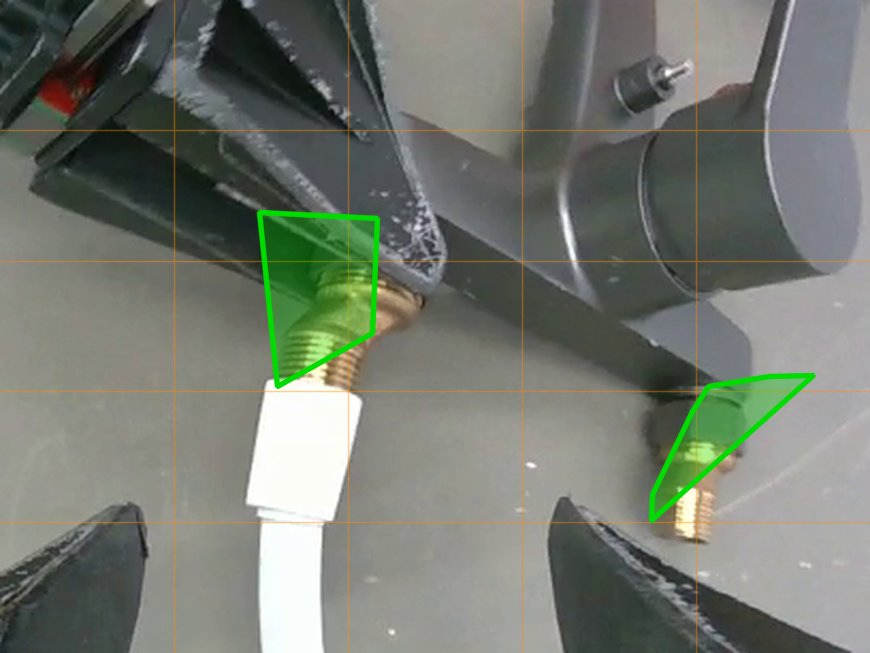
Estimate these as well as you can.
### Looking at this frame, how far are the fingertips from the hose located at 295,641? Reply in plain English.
The straight-line distance between the gripper tips and the hose located at 295,641 is 1.7 in.

